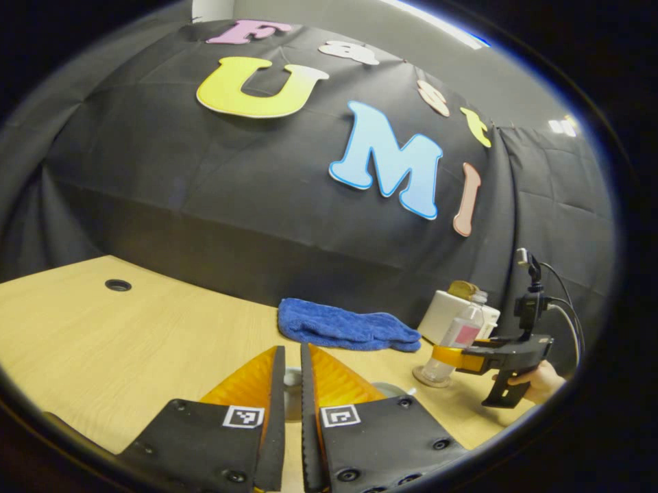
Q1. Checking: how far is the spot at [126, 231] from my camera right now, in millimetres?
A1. 365 millimetres

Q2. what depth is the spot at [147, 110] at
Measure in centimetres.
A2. 31.7 centimetres

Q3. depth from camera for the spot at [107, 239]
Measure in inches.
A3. 13.6 inches

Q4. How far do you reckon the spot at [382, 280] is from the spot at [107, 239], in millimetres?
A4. 773 millimetres

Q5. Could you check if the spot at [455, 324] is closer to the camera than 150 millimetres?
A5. no

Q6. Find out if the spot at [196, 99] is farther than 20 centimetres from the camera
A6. yes

